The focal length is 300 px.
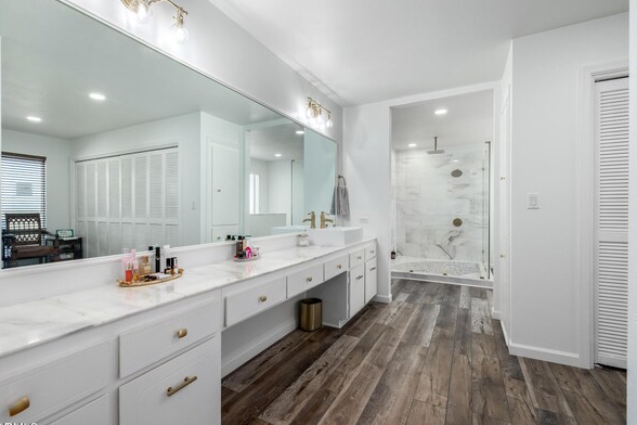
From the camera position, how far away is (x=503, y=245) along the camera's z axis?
9.54ft

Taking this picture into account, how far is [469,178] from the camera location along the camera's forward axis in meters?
5.83

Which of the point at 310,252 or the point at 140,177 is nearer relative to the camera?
the point at 140,177

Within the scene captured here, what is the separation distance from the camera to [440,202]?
19.9ft

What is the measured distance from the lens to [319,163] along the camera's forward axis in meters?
3.38

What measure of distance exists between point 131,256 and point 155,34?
3.73ft

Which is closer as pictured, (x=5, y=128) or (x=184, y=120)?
(x=5, y=128)

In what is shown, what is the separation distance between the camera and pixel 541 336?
231 cm

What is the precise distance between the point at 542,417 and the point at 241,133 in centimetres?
251

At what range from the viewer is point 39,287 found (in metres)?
1.13

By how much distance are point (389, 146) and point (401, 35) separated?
146 cm

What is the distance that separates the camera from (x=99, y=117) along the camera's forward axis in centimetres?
134

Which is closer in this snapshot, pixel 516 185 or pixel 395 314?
pixel 516 185

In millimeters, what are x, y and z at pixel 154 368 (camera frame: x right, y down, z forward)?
(-600, 568, 1067)

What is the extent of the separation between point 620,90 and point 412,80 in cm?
156

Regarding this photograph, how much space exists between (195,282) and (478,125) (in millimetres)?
4783

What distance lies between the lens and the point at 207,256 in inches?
74.2

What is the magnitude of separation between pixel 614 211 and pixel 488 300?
1915mm

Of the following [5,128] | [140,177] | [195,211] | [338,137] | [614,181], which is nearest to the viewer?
[5,128]

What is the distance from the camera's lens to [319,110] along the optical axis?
123 inches

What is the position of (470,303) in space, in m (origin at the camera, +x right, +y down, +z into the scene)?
(1.82, 1.09, 3.66)

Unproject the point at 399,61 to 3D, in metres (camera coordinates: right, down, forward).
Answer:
(0.71, -1.33, 2.69)

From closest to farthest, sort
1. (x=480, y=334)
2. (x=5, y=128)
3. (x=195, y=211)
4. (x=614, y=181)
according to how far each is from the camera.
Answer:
1. (x=5, y=128)
2. (x=195, y=211)
3. (x=614, y=181)
4. (x=480, y=334)
